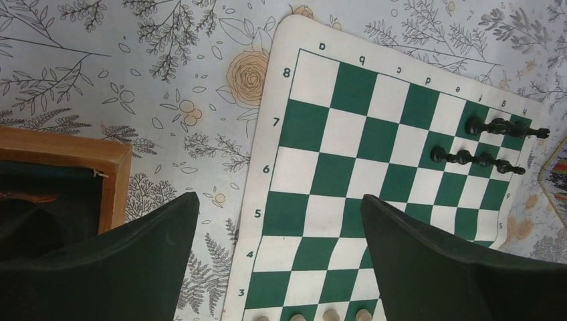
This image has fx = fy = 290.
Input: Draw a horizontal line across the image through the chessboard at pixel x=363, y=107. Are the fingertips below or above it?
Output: below
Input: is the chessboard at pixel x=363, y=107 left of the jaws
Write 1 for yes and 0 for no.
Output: 0
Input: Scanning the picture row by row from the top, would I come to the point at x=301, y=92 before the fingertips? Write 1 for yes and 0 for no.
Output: 1
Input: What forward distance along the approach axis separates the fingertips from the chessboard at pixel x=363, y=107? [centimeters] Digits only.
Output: 11.1
